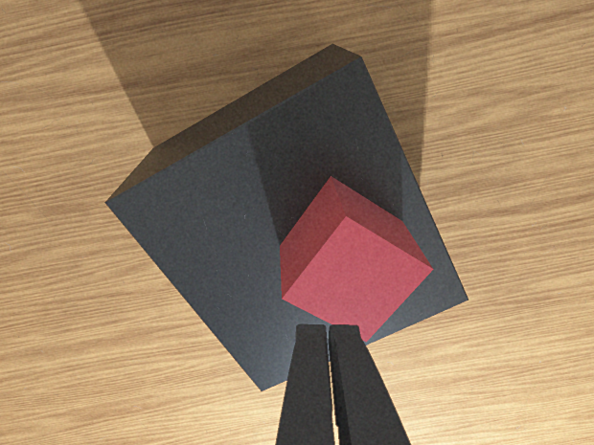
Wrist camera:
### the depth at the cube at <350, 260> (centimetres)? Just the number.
15.2

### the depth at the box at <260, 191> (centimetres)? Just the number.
18.2

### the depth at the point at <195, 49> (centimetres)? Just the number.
23.3

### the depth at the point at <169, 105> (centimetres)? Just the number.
24.6

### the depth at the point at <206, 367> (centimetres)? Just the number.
33.6

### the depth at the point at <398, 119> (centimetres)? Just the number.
25.7

